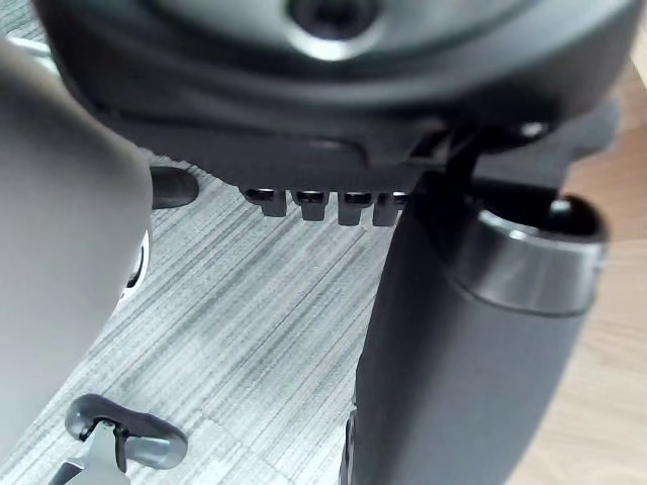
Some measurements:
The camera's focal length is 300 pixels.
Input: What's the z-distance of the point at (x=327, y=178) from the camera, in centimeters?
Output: 6.9 centimetres
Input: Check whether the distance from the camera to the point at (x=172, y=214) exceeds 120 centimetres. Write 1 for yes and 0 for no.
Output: 0
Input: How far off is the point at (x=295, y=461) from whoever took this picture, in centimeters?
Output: 57.1 centimetres
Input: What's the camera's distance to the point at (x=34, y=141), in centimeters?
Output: 12.5 centimetres
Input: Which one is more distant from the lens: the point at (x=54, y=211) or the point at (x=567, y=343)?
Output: the point at (x=54, y=211)
